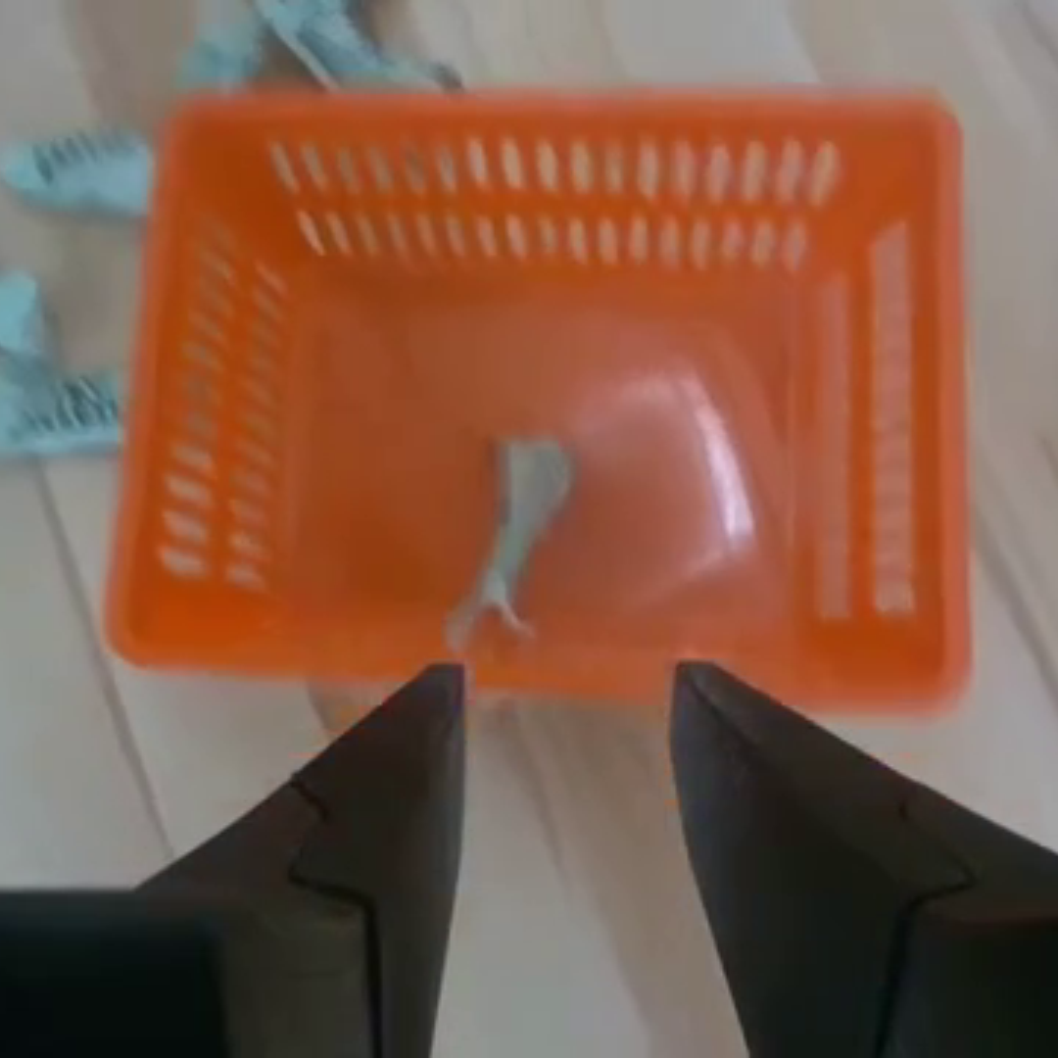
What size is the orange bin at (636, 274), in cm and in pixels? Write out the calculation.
Real span ≈ 15.2 cm
Edges: (133, 401), (962, 401)
Apparent span = 962 − 133 = 829 px
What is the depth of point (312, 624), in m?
0.222
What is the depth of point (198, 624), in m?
0.190
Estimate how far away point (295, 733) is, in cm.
22.6
